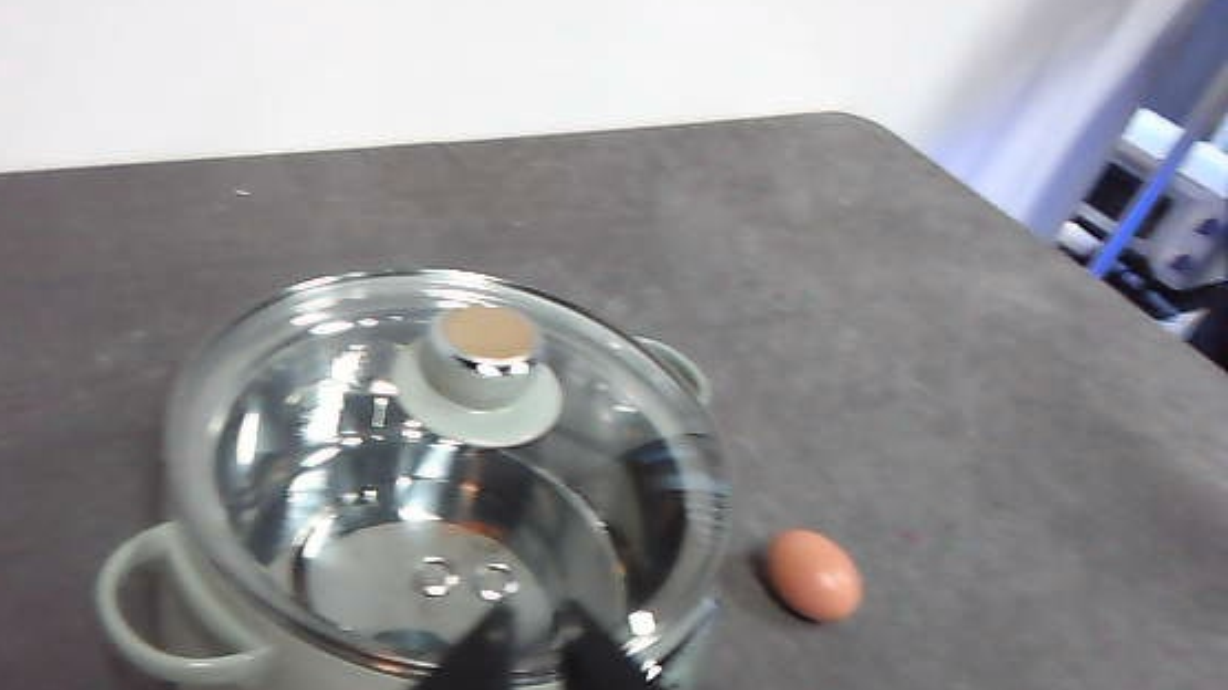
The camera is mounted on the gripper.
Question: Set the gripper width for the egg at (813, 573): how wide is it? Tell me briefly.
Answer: Just about 5.8 cm.

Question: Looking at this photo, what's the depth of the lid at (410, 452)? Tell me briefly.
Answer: Somewhere near 51.9 cm.

